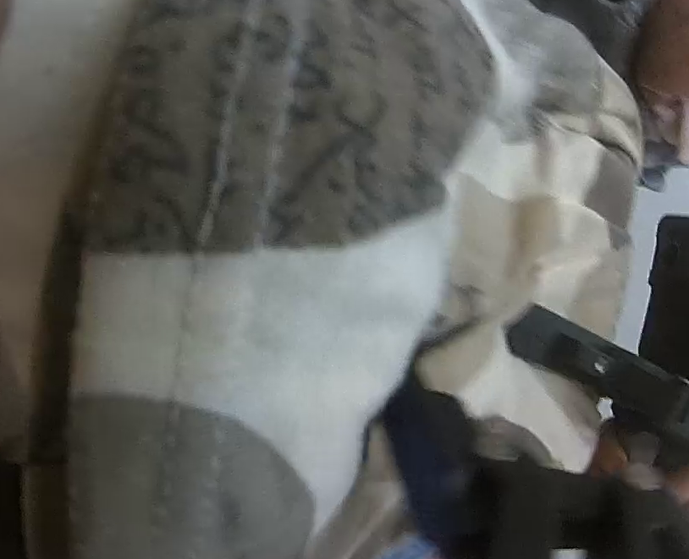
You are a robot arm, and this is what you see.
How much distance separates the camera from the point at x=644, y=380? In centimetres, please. about 15.0 cm
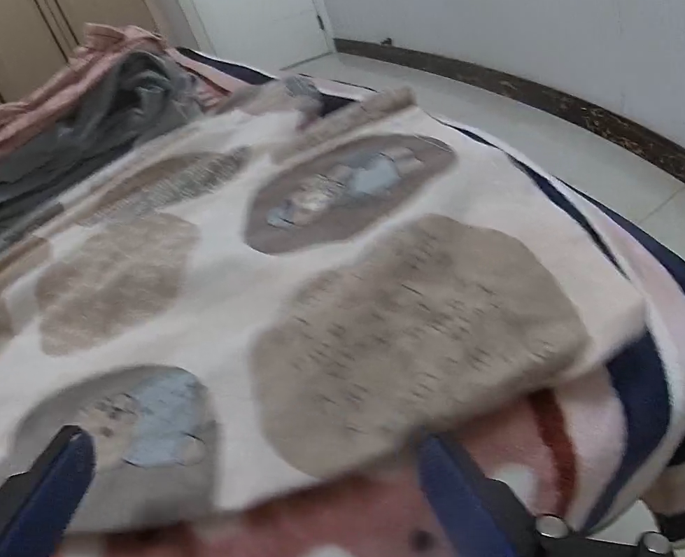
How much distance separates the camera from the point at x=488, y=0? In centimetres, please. about 134.7 cm
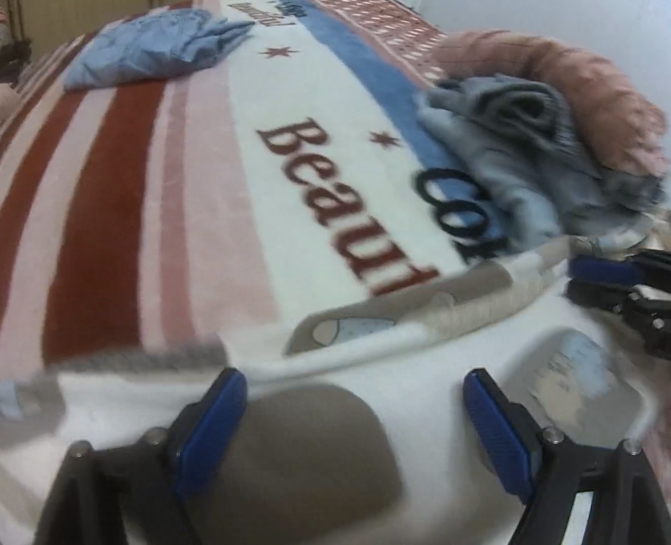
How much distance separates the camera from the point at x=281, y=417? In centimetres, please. about 10.6 cm
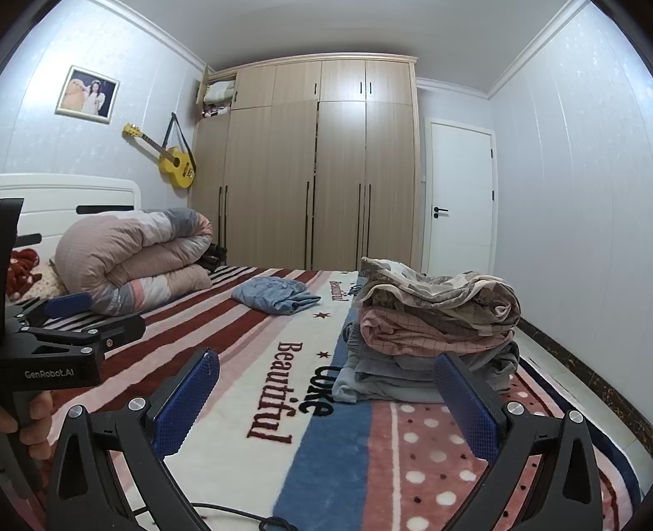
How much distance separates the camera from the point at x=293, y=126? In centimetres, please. about 200.0 cm
